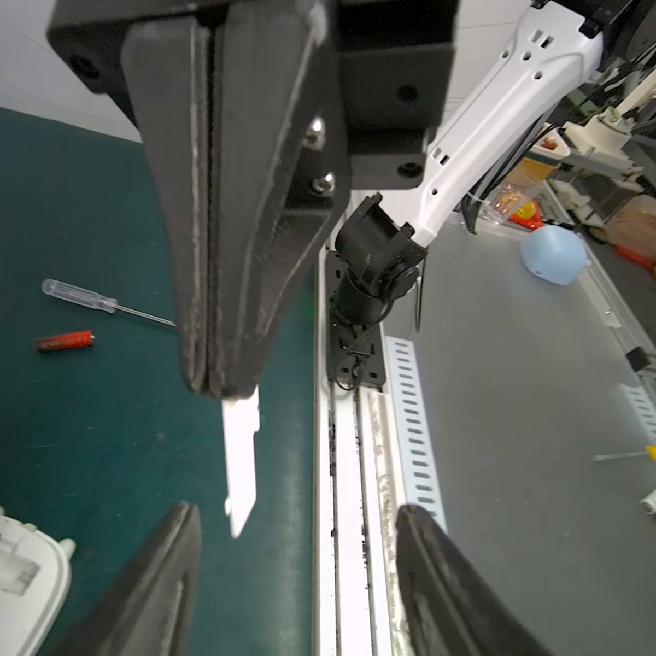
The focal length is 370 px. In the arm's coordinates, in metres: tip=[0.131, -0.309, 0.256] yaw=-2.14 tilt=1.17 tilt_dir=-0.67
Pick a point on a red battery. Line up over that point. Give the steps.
Red battery: at (75, 340)
Going straight down, the gripper lands at: (219, 603)
Offset right in the image ≈ -0.166 m
Offset up in the image ≈ 0.191 m
Image right, in the arm's axes = (cos(yaw), sin(yaw)) = (cos(-2.14), sin(-2.14)) = (-0.539, -0.842)
Image up, in the arm's axes = (-sin(yaw), cos(yaw)) = (0.842, -0.539)
Move = offset right × image right + offset up × image up = -0.166 × (-0.539, -0.842) + 0.191 × (0.842, -0.539) = (0.250, 0.037) m
New position = tip + move = (0.131, -0.309) + (0.250, 0.037) = (0.381, -0.272) m
Distance to move = √(0.250² + 0.037²) = 0.253 m
Lined up before moving (within 0.02 m)? 0.253 ≥ 0.02, so no
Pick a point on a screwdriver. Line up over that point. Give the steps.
Screwdriver: at (53, 288)
Going straight down, the gripper lands at: (219, 603)
Offset right in the image ≈ -0.206 m
Offset up in the image ≈ 0.247 m
Image right, in the arm's axes = (cos(yaw), sin(yaw)) = (cos(-2.14), sin(-2.14)) = (-0.539, -0.842)
Image up, in the arm's axes = (-sin(yaw), cos(yaw)) = (0.842, -0.539)
Move = offset right × image right + offset up × image up = -0.206 × (-0.539, -0.842) + 0.247 × (0.842, -0.539) = (0.319, 0.040) m
New position = tip + move = (0.131, -0.309) + (0.319, 0.040) = (0.450, -0.269) m
Distance to move = √(0.319² + 0.040²) = 0.321 m
Lined up before moving (within 0.02 m)? 0.321 ≥ 0.02, so no
